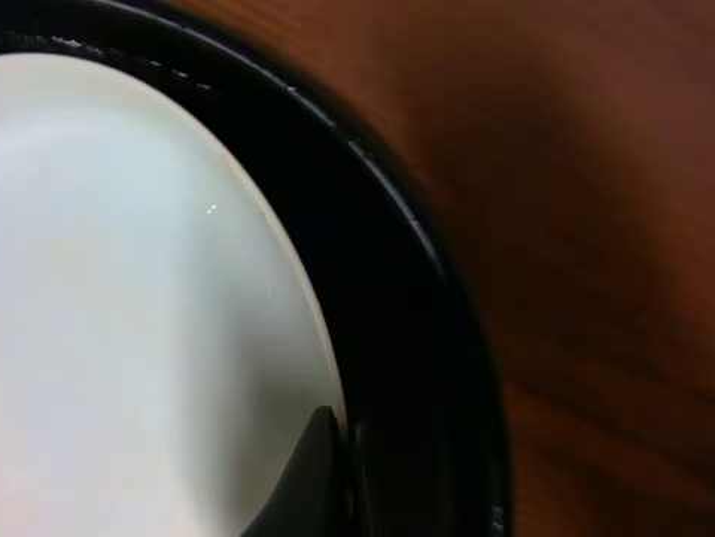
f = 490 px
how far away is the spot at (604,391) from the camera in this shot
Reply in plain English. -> 0.207 metres from the camera.
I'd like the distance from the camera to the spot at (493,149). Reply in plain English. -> Looks like 0.216 metres.
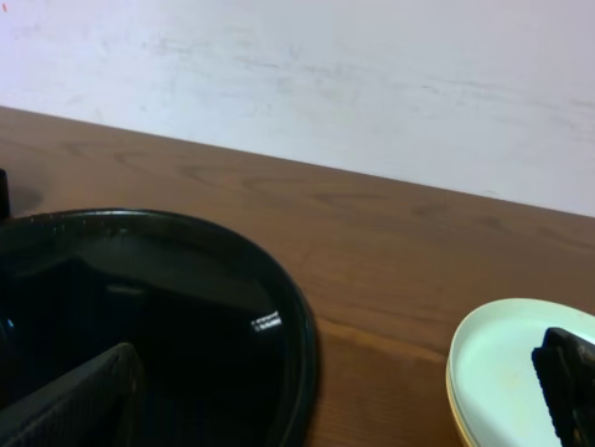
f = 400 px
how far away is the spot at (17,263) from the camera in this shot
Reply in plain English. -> 0.374 metres from the camera.
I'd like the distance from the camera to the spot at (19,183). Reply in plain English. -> Looks like 0.520 metres.
